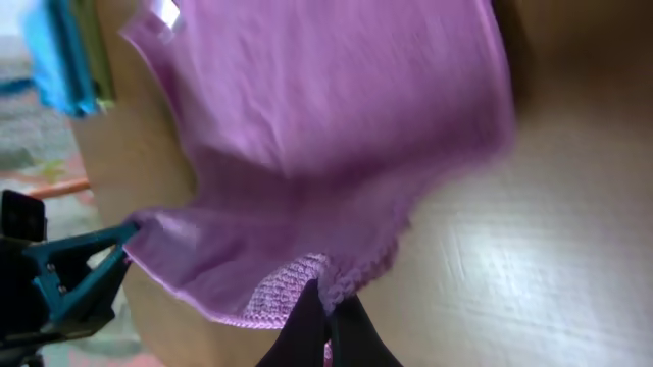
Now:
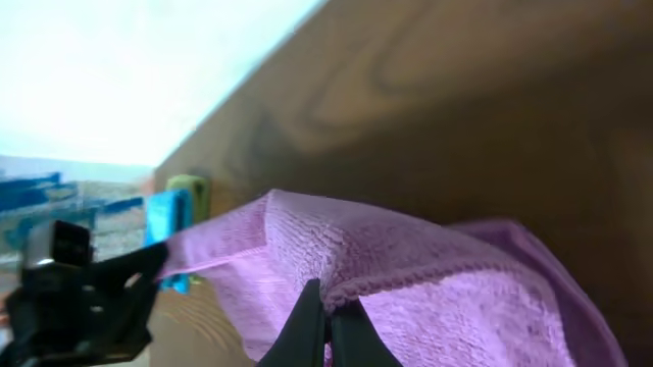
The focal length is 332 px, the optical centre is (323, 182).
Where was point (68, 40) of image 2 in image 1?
out of view
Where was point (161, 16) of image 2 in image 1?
out of view
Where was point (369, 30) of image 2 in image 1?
out of view
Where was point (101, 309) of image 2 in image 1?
moved
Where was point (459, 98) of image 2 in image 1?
out of view
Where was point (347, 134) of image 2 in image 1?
out of view
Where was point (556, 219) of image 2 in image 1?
out of view
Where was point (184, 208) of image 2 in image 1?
[64, 17]
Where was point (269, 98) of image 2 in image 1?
out of view
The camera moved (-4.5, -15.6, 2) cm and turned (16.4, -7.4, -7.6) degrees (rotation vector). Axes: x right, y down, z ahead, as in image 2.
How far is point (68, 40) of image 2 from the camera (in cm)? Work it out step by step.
Same point in image 1: out of view, so can't triangulate
Estimated depth ≈ 37.0 cm
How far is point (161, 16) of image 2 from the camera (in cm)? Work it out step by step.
Same point in image 1: out of view, so can't triangulate
Estimated depth ≈ 34.1 cm
